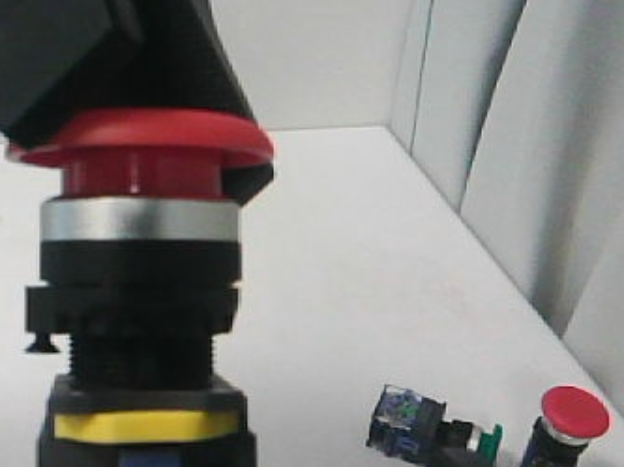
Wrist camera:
How much jaw opening does the red button at (572, 407) require?

4 centimetres

Report the depth value at the red button at (572, 407).

54 centimetres

